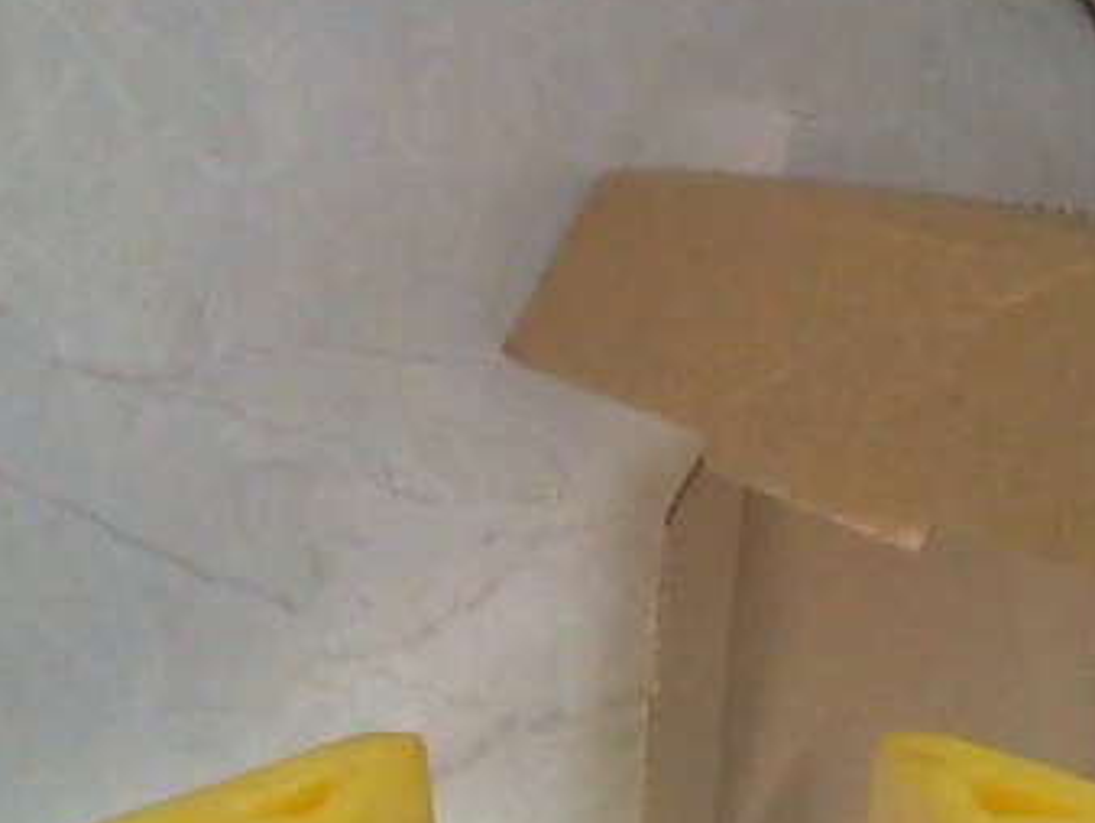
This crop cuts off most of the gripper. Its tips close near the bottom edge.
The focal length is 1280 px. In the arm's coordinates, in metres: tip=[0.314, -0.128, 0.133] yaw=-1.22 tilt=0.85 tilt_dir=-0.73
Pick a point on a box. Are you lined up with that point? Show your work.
Box: pixel (1031, 448)
Going straight down, the gripper lands at: (55, 529)
Error right in the image ≈ 0.080 m
Error up in the image ≈ 0.013 m
Image right, in the arm's axes = (cos(yaw), sin(yaw)) = (cos(-1.22), sin(-1.22)) = (0.344, -0.939)
Image up, in the arm's axes = (-sin(yaw), cos(yaw)) = (0.939, 0.344)
Move = error right · image right + error up · image up = 0.080 · (0.344, -0.939) + 0.013 · (0.939, 0.344) = (0.040, -0.071) m
New position = tip + move = (0.314, -0.128) + (0.040, -0.071) = (0.354, -0.199) m
Length of the move = √(0.040² + (-0.071)²) = 0.081 m
Lined up (within 0.02 m)? 0.081 ≥ 0.02, so no
